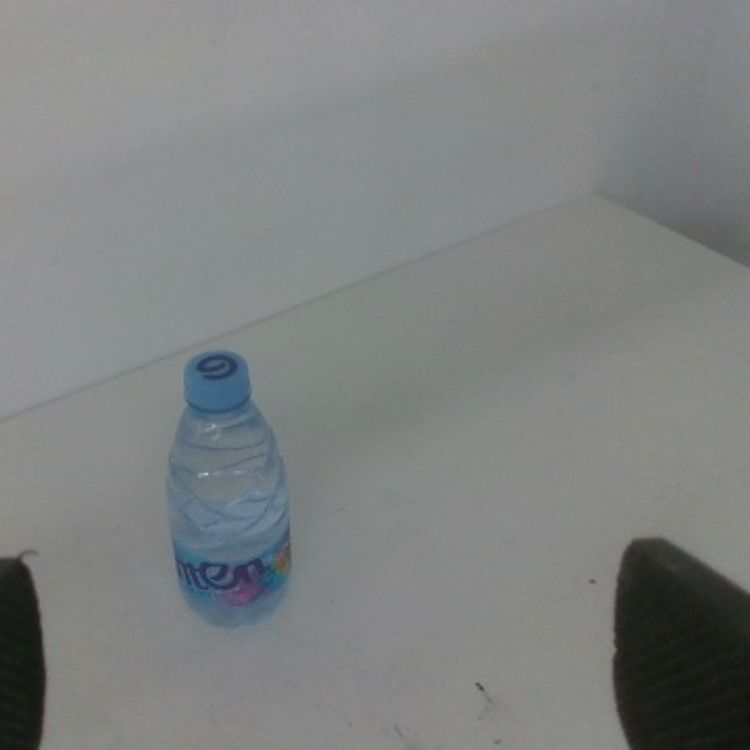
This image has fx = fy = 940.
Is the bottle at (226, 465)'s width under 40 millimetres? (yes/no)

No

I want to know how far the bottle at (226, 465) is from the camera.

Somewhere near 458 millimetres.

